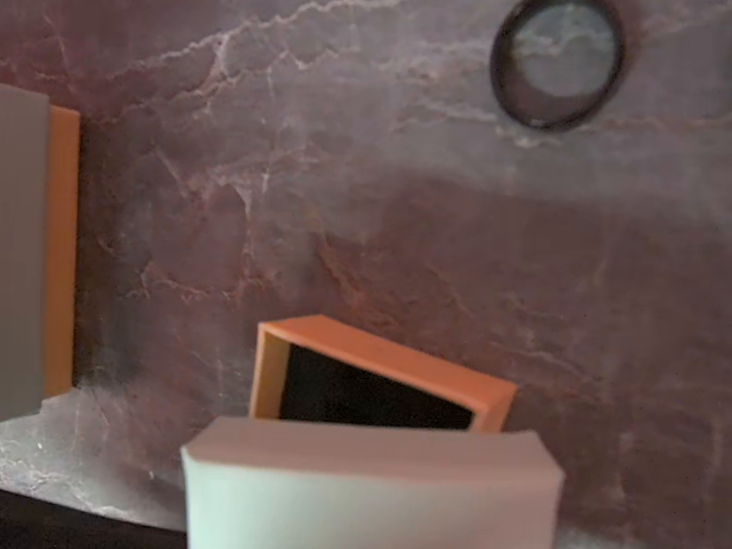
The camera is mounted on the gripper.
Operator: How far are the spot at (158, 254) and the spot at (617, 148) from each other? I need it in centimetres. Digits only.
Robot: 11.3
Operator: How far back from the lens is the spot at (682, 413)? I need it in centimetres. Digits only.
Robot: 11.2
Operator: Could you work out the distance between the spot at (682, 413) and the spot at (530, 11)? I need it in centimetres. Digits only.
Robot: 7.6
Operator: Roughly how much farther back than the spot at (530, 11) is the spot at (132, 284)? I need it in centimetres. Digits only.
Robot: 4.4
